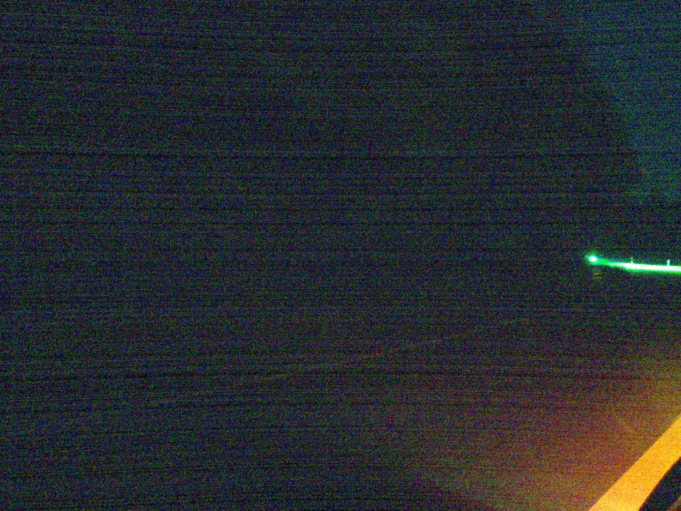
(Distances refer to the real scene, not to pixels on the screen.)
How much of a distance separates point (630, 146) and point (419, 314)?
26.8 m

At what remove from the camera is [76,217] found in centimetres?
741

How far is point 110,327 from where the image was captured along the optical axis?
5909mm

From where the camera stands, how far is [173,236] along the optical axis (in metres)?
8.53

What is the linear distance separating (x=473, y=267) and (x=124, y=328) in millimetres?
12888

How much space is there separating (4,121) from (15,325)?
293 cm

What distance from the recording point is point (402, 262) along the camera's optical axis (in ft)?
43.2

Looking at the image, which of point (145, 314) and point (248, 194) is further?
point (248, 194)

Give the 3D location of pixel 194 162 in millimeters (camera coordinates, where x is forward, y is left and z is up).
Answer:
(11322, 3873, 2396)

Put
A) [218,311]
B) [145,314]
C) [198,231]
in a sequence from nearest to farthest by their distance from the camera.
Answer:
[145,314], [218,311], [198,231]

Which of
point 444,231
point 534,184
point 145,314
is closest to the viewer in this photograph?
point 145,314

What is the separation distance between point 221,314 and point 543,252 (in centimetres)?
1882

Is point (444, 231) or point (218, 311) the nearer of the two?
point (218, 311)

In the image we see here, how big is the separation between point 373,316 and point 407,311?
1129mm

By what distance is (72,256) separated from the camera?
26.3 feet

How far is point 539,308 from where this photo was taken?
11.8 metres

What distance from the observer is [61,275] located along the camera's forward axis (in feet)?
25.9

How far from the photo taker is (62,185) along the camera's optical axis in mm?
7851

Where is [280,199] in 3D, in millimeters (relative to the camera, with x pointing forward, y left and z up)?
(11554, 1622, 1459)

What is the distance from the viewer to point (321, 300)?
9519 mm

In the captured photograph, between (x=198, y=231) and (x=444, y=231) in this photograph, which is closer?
(x=198, y=231)

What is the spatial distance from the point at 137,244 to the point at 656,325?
10.7 meters

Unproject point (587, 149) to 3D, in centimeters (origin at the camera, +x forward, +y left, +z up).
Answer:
(2623, -1563, 645)
